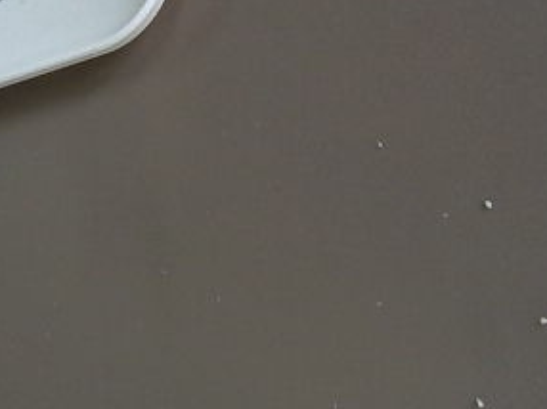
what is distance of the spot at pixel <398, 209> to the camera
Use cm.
27.4

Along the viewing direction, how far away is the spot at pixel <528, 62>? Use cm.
26.1

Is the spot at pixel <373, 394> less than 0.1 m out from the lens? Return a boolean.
False

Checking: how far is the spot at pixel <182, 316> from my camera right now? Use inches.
11.9

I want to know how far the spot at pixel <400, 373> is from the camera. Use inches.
10.7

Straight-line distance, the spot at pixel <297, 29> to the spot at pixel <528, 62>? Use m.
0.075

